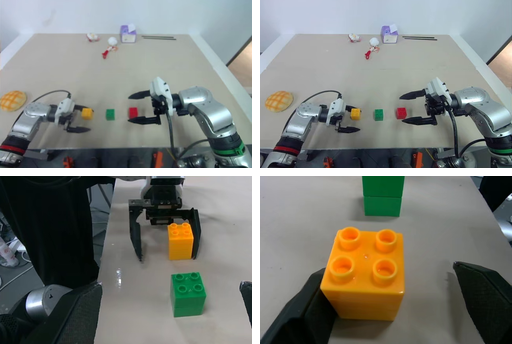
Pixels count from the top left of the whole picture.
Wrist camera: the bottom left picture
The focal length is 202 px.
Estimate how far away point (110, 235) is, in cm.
31.6
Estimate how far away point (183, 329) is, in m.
0.21
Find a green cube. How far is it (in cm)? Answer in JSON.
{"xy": [188, 293], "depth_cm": 19.5}
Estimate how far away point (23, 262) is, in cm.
126.5
